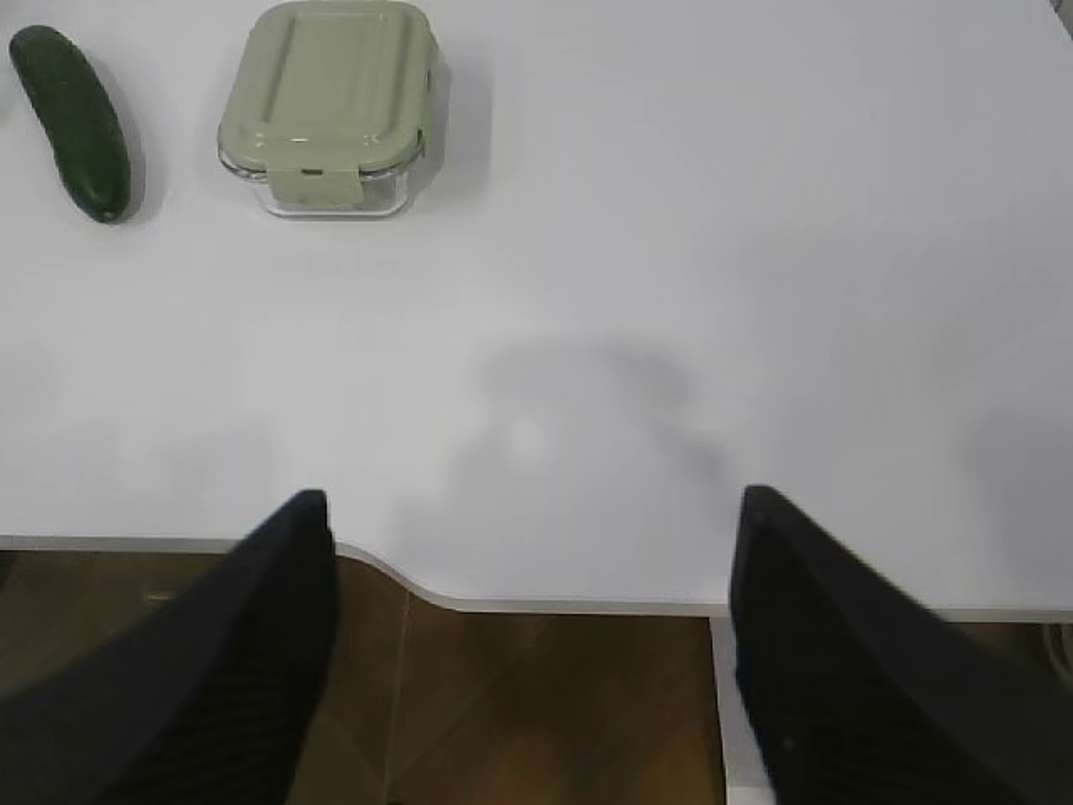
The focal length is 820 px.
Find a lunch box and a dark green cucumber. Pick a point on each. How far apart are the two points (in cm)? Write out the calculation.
Lunch box: pixel (331, 104), depth ≈ 43.3 cm
Dark green cucumber: pixel (72, 123), depth ≈ 45.8 cm
Offset across the image ≈ 14.9 cm
Depth offset = 45.8 - 43.3 = 2.5 cm
Straight-line distance = √(offset across the image² + depth offset²) = √(14.9² + 2.5²) = 15.1 cm
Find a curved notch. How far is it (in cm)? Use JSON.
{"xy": [421, 587], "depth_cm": 34.7}
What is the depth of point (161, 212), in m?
0.47
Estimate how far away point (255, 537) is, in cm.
10.4
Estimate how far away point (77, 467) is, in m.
0.38
